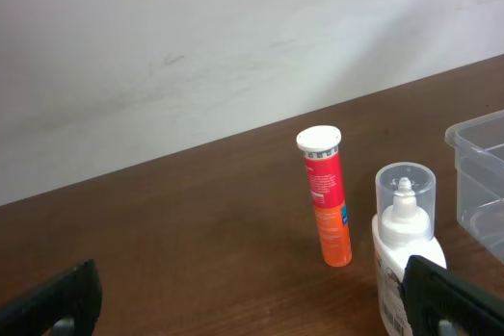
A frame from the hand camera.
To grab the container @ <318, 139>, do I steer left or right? Right
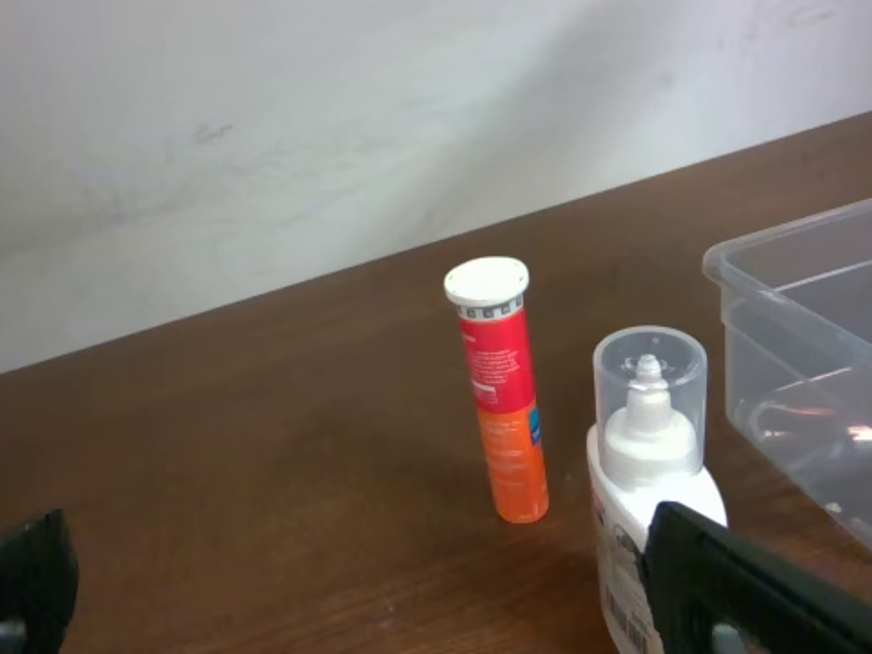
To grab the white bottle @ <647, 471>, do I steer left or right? Right
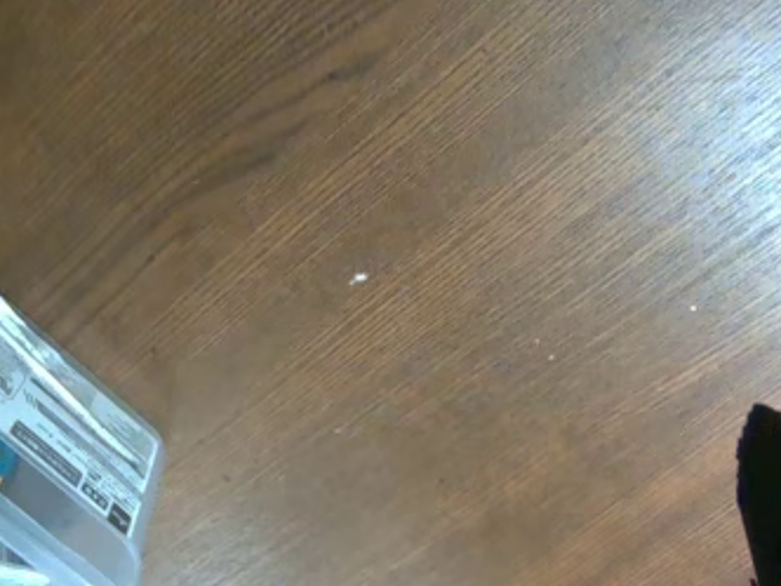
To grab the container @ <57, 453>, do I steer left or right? Left
